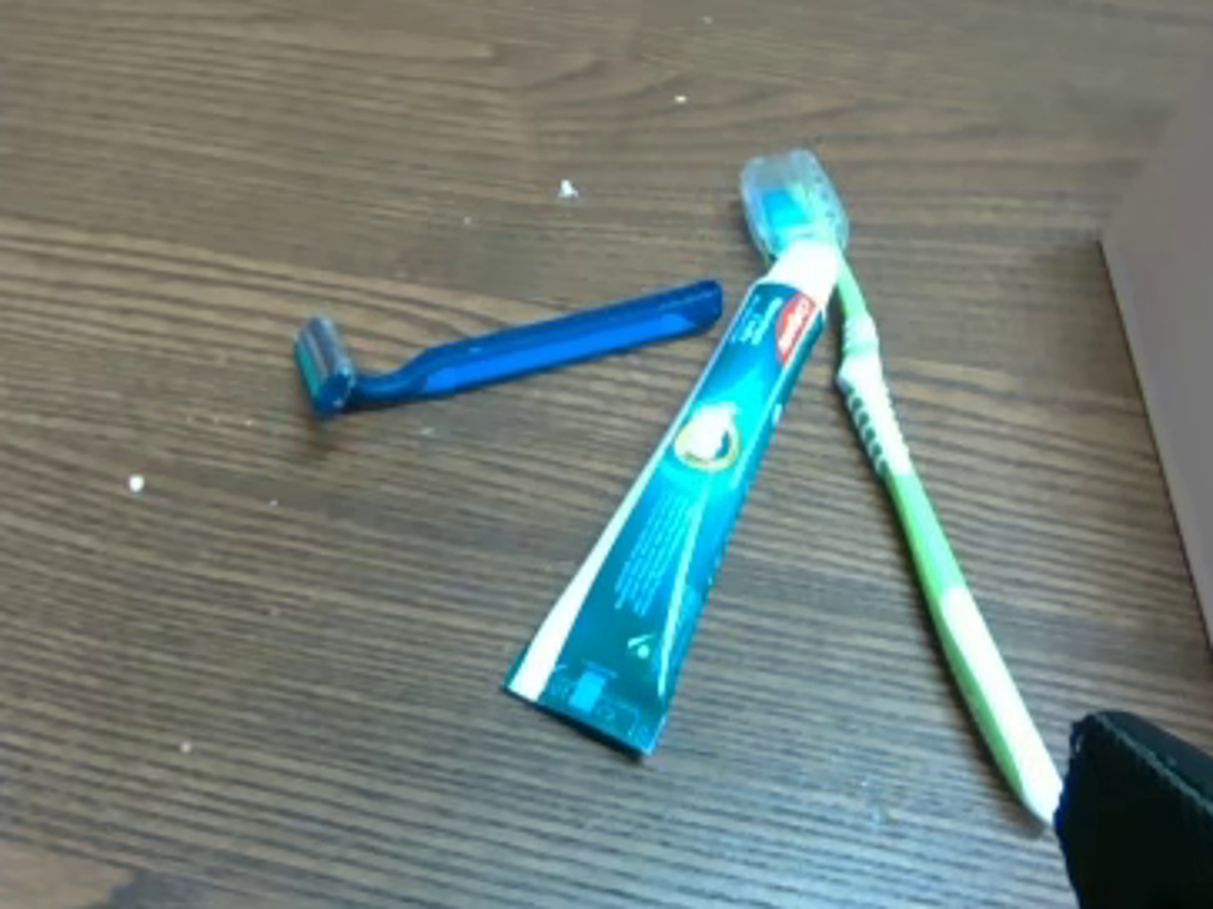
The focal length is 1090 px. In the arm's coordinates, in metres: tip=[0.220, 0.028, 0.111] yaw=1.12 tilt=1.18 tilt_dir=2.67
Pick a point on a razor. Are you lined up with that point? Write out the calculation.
Razor: pixel (502, 352)
Where the gripper would land if lowered vertically: below the image
Offset right in the image ~ -0.003 m
Offset up in the image ~ 0.152 m
Image right, in the arm's axes = (cos(yaw), sin(yaw)) = (cos(1.12), sin(1.12)) = (0.436, 0.900)
Image up, in the arm's axes = (-sin(yaw), cos(yaw)) = (-0.900, 0.436)
Move = offset right * image right + offset up * image up = -0.003 * (0.436, 0.900) + 0.152 * (-0.900, 0.436) = (-0.138, 0.064) m
Goal = tip + move = (0.220, 0.028) + (-0.138, 0.064) = (0.082, 0.092) m
Length of the move = sqrt((-0.138)**2 + 0.064**2) = 0.152 m
Lined up (within 0.02 m)? 0.152 >= 0.02, so no
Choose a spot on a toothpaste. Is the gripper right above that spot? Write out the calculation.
Toothpaste: pixel (686, 502)
Where the gripper would land if lowered vertically: below the image
Offset right in the image ~ 0.040 m
Offset up in the image ~ 0.101 m
Image right, in the arm's axes = (cos(yaw), sin(yaw)) = (cos(1.12), sin(1.12)) = (0.436, 0.900)
Image up, in the arm's axes = (-sin(yaw), cos(yaw)) = (-0.900, 0.436)
Move = offset right * image right + offset up * image up = 0.040 * (0.436, 0.900) + 0.101 * (-0.900, 0.436) = (-0.073, 0.080) m
Goal = tip + move = (0.220, 0.028) + (-0.073, 0.080) = (0.147, 0.108) m
Length of the move = sqrt((-0.073)**2 + 0.080**2) = 0.108 m
Lined up (within 0.02 m)? 0.108 >= 0.02, so no
